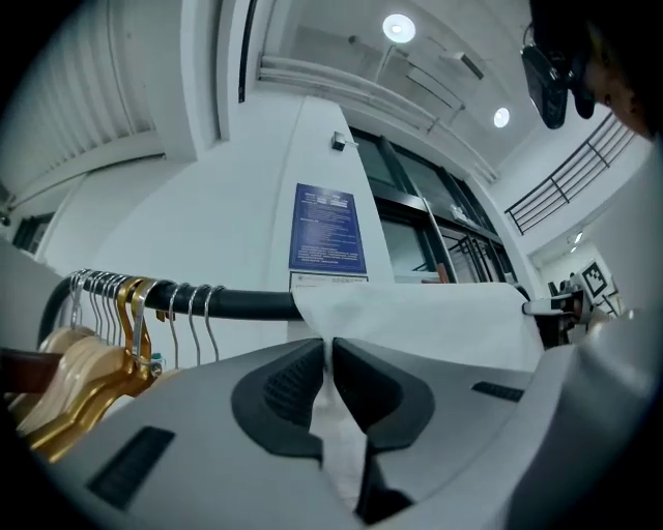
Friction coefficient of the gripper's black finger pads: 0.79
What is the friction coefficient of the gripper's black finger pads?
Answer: 0.79
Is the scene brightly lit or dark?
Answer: Bright
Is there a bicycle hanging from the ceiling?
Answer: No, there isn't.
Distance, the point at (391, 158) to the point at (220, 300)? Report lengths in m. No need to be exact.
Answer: 2.8m
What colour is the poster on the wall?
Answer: The poster is blue.
